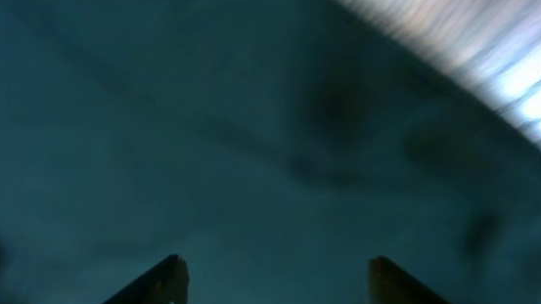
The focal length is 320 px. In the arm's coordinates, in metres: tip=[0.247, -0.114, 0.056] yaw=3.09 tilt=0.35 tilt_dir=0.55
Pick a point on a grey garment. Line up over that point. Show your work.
Grey garment: pixel (108, 61)
Spot straight below the gripper: (316, 153)
Gap right in the image ~ -0.104 m
Gap up in the image ~ 0.033 m
Image right, in the arm's axes = (cos(yaw), sin(yaw)) = (cos(3.09), sin(3.09)) = (-0.999, 0.052)
Image up, in the arm's axes = (-sin(yaw), cos(yaw)) = (-0.052, -0.999)
Move = gap right * image right + gap up * image up = -0.104 * (-0.999, 0.052) + 0.033 * (-0.052, -0.999) = (0.102, -0.038) m
Target = tip + move = (0.247, -0.114) + (0.102, -0.038) = (0.349, -0.152) m
Length of the move = sqrt(0.102**2 + (-0.038)**2) = 0.109 m
Lined up to begin with (within 0.02 m)? 0.109 >= 0.02, so no
